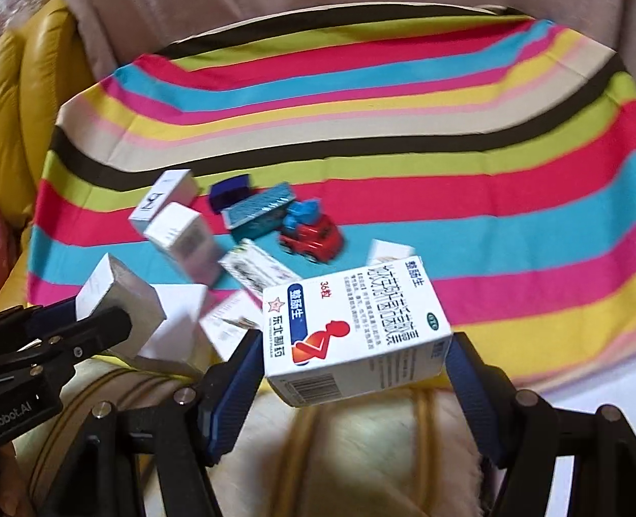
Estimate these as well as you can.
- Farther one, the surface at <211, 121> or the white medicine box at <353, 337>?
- the surface at <211, 121>
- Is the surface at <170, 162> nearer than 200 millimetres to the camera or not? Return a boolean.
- false
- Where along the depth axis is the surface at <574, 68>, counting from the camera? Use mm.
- 254 millimetres
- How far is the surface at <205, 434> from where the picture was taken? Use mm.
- 68 millimetres
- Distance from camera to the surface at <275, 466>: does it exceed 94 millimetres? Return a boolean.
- true
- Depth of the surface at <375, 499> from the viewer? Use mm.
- 108 millimetres
